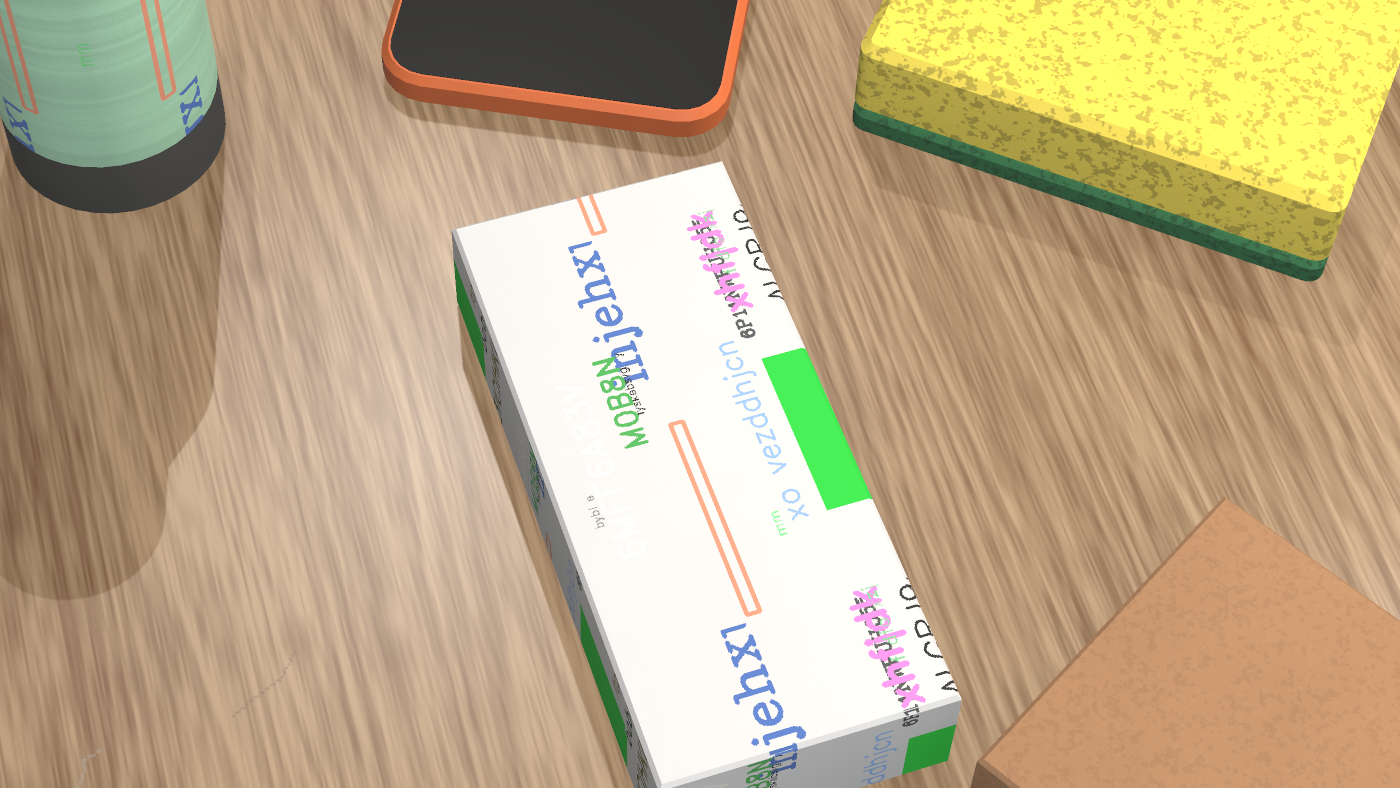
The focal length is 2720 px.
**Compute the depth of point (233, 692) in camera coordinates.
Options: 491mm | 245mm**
491mm

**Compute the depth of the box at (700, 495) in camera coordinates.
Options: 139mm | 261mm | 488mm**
488mm

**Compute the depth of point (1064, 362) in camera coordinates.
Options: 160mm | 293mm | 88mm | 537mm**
537mm

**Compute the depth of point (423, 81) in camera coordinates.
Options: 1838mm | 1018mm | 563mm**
563mm

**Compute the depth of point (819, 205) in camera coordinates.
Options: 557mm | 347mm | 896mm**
557mm

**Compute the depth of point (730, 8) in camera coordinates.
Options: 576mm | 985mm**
576mm

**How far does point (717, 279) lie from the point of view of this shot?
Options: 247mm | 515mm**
515mm

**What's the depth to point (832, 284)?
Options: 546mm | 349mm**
546mm

